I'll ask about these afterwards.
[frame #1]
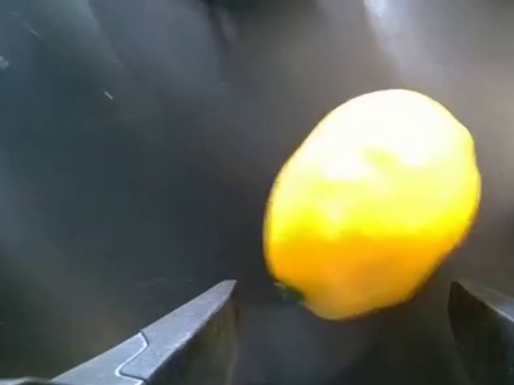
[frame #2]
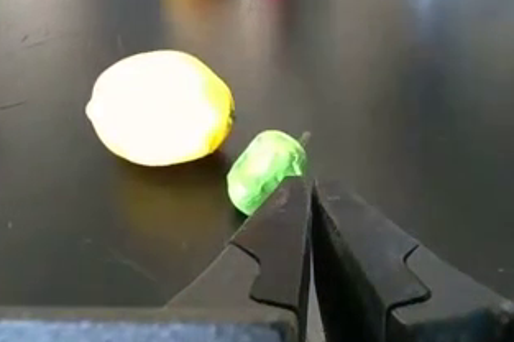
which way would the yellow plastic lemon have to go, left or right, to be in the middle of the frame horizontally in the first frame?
left
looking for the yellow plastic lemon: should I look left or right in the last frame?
left
